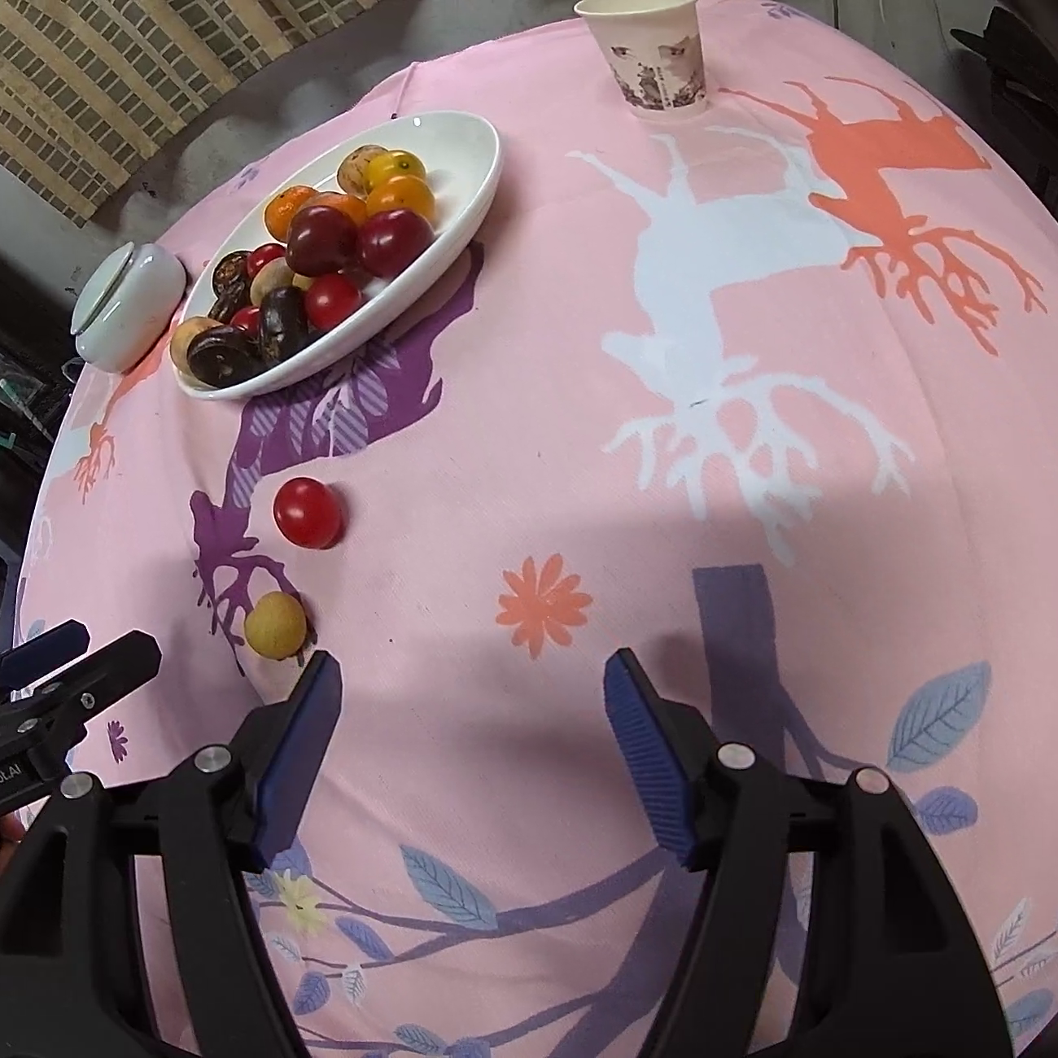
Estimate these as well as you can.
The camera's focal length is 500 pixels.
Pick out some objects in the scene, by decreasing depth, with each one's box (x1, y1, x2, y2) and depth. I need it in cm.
1. white ceramic jar: [72, 243, 187, 374], 34.1 cm
2. dark brown mushroom: [212, 251, 249, 295], 30.5 cm
3. orange cherry tomato: [263, 186, 316, 242], 28.1 cm
4. dark brown mushroom: [207, 278, 250, 323], 27.9 cm
5. yellow round fruit: [337, 145, 386, 197], 26.4 cm
6. white oval plate: [172, 111, 501, 400], 25.6 cm
7. yellow round fruit: [169, 317, 221, 374], 25.0 cm
8. yellow round fruit: [365, 150, 426, 190], 23.7 cm
9. dark brown mushroom: [187, 326, 268, 388], 23.4 cm
10. orange cherry tomato: [305, 191, 367, 227], 23.1 cm
11. red cherry tomato: [304, 273, 362, 332], 22.6 cm
12. dark brown mushroom: [260, 286, 310, 367], 22.4 cm
13. orange cherry tomato: [365, 175, 435, 223], 22.3 cm
14. red cherry tomato: [273, 477, 343, 549], 19.6 cm
15. yellow round fruit: [243, 591, 308, 660], 18.5 cm

